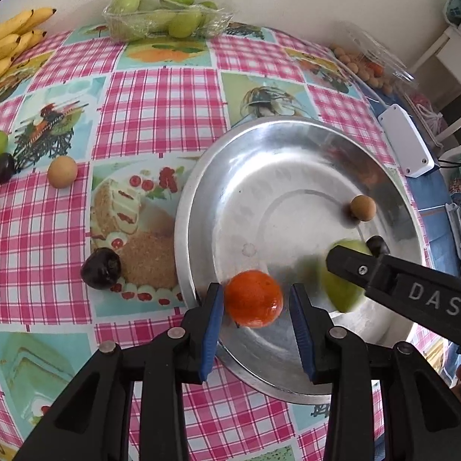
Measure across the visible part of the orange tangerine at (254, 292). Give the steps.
Actual size ≈ 3.3 cm
Edge pixels: (254, 269), (254, 328)
Size in pixels = 328 - 269 = 59 px
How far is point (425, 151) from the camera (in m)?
0.252
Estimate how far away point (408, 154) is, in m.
0.277
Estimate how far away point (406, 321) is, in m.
0.172
